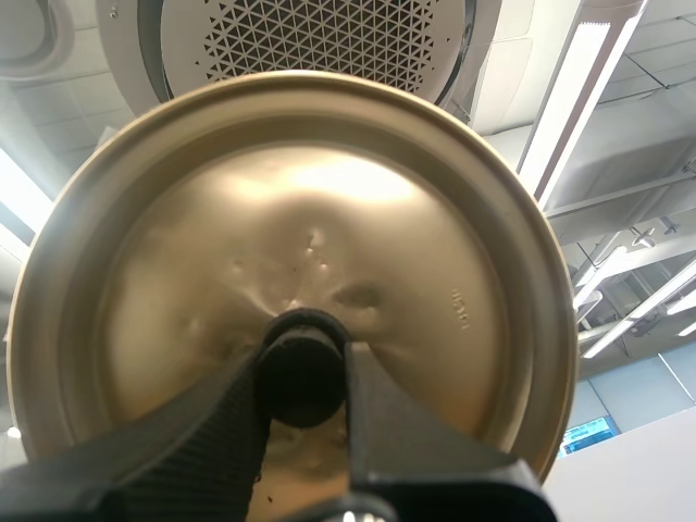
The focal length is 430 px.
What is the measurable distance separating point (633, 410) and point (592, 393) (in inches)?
17.27

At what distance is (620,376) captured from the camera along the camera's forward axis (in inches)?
188.31

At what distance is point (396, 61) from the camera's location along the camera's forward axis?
107.4 centimetres

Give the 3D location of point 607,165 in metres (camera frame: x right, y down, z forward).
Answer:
(1.286, -0.482, 2.145)

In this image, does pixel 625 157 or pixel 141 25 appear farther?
pixel 625 157

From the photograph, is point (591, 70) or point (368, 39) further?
point (591, 70)

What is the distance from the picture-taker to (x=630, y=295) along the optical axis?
187.00 inches

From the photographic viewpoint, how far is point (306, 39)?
970 mm

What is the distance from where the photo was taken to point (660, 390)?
4669mm

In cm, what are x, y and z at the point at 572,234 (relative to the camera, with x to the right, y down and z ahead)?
(132.4, -15.6, 257.1)

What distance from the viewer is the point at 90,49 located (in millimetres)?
1254

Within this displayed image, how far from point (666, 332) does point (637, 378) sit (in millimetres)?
749

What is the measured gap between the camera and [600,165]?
2123 mm

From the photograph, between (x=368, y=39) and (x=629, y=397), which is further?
(x=629, y=397)

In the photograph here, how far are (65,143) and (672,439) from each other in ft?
6.446

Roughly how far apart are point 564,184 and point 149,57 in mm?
1955

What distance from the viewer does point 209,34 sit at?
918 mm
